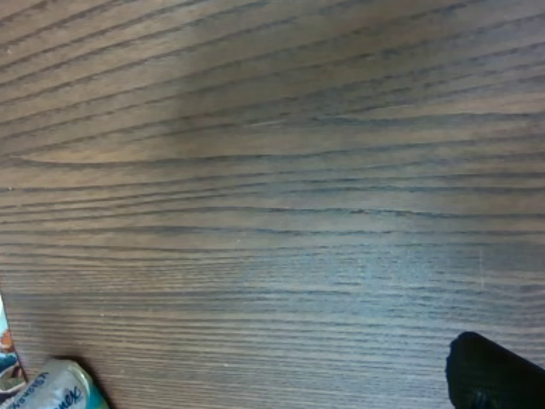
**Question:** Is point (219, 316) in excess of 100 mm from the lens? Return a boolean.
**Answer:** true

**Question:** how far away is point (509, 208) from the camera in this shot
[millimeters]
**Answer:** ~164 mm

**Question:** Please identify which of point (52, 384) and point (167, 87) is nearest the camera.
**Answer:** point (167, 87)

